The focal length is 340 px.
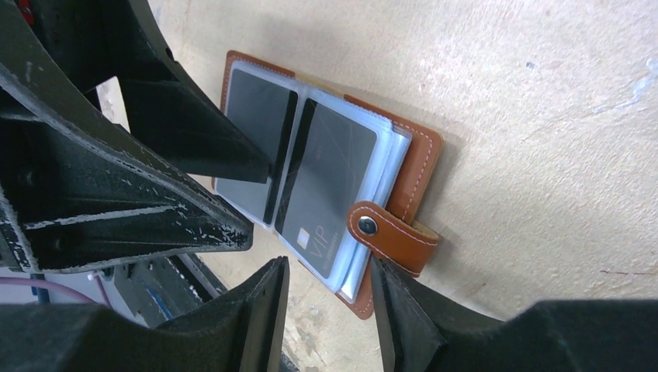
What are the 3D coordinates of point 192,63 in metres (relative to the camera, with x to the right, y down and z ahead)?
(-0.114, -0.102, 0.266)

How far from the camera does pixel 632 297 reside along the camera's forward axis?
11.6 cm

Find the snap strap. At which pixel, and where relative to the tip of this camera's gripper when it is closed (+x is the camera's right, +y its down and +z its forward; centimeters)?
(392,236), offset (2.7, -0.6, -0.2)

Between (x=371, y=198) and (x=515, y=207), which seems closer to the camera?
(x=515, y=207)

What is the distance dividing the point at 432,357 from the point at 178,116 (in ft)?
0.55

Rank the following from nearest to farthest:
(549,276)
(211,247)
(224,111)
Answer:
(549,276)
(211,247)
(224,111)

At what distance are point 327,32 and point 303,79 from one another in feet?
0.10

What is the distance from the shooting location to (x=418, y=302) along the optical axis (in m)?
0.09

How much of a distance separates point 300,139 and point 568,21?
0.410ft

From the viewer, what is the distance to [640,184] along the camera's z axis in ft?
0.36

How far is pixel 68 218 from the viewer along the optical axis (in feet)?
0.41

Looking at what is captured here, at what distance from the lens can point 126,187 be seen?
0.13 m

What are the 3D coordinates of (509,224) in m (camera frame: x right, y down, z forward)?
(0.071, 0.014, 0.137)

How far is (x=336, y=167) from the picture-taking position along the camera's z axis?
0.557 feet

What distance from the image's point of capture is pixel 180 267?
1.075ft

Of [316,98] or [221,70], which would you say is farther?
[221,70]

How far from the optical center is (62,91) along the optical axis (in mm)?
105

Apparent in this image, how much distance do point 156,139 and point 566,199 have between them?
0.20 meters
